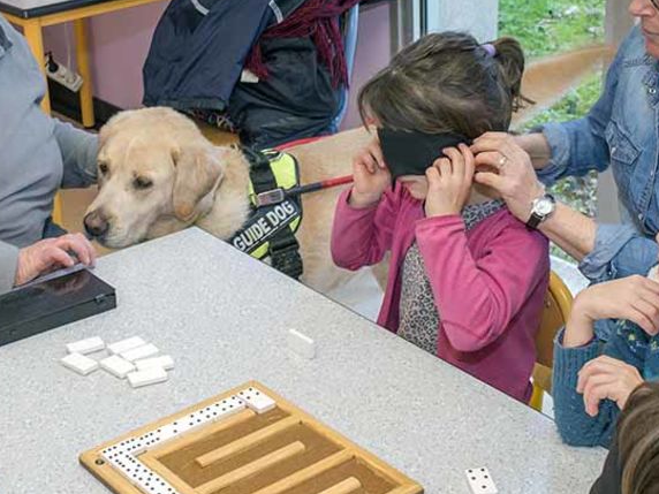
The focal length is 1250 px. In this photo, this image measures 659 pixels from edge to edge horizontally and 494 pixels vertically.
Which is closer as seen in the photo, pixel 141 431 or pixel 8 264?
pixel 141 431

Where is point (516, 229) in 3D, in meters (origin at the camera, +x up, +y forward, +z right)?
(0.03, 1.89, 0.28)

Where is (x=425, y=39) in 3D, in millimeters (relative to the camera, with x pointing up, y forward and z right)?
(313, 1890, 144)

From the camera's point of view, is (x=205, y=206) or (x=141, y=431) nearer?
(x=141, y=431)

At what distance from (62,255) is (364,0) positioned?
1.75 m

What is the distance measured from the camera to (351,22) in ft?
11.4

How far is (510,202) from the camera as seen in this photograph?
185 cm

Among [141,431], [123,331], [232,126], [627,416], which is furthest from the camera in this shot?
[232,126]

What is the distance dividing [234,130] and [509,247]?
1.65 m

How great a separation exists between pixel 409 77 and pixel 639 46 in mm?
577

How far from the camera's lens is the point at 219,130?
343cm

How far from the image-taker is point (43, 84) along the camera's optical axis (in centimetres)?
233

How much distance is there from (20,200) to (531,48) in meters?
1.97

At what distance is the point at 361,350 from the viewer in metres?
1.71

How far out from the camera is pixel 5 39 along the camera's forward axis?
7.47 feet

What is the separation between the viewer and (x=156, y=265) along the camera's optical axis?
6.55 ft

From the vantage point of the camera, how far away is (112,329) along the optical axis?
1.78m

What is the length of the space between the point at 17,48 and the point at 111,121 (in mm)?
409

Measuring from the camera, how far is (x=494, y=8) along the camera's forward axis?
3855 millimetres

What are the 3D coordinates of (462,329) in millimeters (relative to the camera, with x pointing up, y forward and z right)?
(-116, 1780, 186)

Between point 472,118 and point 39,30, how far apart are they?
1.85 m

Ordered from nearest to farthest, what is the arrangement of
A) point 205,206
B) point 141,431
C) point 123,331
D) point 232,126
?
point 141,431, point 123,331, point 205,206, point 232,126

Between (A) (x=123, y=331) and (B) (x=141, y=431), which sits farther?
(A) (x=123, y=331)
